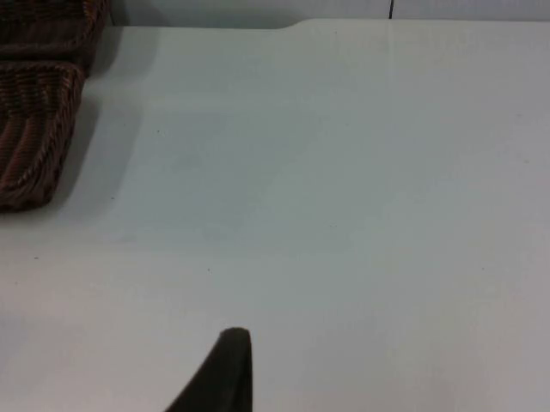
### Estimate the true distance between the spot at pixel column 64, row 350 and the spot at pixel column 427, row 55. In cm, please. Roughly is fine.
It's about 54 centimetres.

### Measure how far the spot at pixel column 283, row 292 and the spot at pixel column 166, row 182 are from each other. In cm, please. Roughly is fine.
18 centimetres or so.

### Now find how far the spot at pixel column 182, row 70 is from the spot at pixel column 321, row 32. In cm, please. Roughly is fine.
Around 20 centimetres.

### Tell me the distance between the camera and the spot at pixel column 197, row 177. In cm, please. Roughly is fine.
About 54 centimetres.

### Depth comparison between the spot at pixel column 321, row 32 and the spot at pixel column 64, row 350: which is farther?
The spot at pixel column 321, row 32 is further.

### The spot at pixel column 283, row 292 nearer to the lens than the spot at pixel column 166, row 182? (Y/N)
Y

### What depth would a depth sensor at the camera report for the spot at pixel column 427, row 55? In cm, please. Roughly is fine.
About 67 centimetres.

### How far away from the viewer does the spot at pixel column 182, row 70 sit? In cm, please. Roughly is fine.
Roughly 66 centimetres from the viewpoint.

